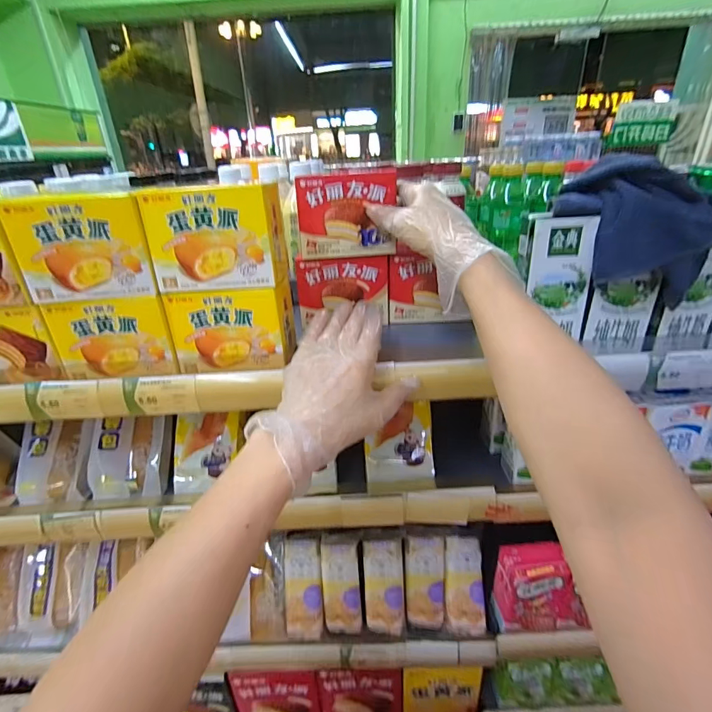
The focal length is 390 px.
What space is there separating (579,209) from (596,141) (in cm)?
131.3

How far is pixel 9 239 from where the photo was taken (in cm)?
31.0

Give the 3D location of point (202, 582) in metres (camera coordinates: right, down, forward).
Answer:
(-0.089, 0.130, 0.232)

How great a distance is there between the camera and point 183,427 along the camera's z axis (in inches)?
18.94

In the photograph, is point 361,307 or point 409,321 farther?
point 409,321

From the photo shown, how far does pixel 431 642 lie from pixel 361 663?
0.302 ft

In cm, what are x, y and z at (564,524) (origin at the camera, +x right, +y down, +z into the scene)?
(12.6, 10.2, 24.8)

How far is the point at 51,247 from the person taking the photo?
31.8 centimetres

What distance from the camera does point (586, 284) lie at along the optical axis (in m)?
0.353

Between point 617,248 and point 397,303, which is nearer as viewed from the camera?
point 617,248

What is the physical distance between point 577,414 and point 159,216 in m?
0.343

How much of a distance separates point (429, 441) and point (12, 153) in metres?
2.342

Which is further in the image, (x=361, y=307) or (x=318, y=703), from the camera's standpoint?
(x=318, y=703)

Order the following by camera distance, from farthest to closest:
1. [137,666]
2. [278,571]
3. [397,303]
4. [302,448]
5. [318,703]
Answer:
[318,703]
[278,571]
[397,303]
[302,448]
[137,666]

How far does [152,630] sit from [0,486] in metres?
0.436

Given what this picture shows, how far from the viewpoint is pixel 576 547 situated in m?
0.240

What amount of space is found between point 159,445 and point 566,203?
506 mm

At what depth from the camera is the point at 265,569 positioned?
20.76 inches

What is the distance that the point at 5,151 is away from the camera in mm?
1693

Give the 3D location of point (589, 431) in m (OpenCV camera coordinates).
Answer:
(0.137, 0.044, 0.239)

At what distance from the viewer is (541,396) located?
261mm

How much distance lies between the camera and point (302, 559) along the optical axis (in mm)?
519

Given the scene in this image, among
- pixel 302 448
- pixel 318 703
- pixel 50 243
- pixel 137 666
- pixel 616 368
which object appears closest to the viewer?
pixel 137 666
